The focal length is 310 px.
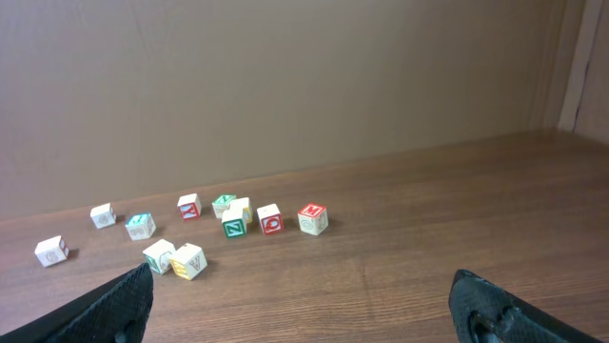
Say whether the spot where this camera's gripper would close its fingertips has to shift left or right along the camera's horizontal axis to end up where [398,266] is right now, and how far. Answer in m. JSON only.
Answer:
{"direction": "right", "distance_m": 0.110}

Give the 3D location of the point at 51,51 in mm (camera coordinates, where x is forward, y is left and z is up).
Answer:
(519, 424, 202)

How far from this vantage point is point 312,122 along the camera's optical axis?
0.599 metres

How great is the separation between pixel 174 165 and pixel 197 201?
0.138 metres

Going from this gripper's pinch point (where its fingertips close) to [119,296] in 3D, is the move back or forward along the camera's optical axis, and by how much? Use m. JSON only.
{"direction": "back", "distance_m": 0.017}

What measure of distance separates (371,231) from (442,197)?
13.1 cm

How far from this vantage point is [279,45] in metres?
0.536

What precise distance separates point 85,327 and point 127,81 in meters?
0.581

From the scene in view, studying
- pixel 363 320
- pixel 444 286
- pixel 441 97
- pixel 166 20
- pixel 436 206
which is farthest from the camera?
pixel 441 97

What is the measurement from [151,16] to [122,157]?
273 millimetres

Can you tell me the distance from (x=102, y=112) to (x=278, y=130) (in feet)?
1.075

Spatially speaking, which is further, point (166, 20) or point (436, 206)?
point (166, 20)

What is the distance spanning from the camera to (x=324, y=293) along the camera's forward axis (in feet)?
1.083

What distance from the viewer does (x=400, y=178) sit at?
1.745ft

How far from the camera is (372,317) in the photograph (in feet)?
0.965

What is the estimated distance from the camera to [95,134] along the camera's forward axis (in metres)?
0.585

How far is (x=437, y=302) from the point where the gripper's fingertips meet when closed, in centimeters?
25.8

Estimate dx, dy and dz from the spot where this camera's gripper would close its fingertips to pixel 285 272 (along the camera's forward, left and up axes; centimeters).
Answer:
(27.6, 1.9, -8.7)

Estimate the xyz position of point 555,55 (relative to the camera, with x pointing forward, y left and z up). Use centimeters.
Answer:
(57.0, -47.4, 21.4)

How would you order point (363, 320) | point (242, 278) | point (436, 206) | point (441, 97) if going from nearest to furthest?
point (363, 320), point (242, 278), point (436, 206), point (441, 97)

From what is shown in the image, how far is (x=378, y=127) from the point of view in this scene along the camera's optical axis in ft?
2.006

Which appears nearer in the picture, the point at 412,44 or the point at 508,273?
the point at 508,273

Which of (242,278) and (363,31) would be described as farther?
(363,31)

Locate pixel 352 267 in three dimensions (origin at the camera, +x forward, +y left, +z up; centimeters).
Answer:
(35.9, -5.9, -11.2)

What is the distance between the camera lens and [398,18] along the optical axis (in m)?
0.529

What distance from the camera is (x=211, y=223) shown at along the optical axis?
19.70 inches

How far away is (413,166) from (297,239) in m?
0.274
